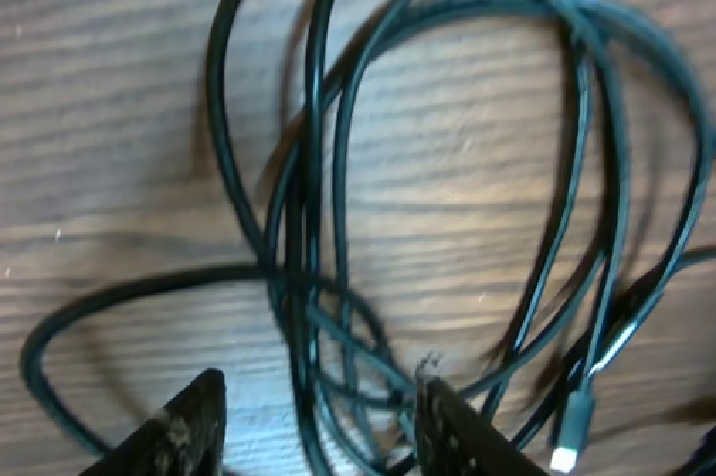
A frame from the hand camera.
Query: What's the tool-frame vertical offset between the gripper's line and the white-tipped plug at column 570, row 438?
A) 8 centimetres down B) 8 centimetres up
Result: A
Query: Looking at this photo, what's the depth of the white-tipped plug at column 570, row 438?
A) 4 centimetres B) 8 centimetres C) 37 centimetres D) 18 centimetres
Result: D
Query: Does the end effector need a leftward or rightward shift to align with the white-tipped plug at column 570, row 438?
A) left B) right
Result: B
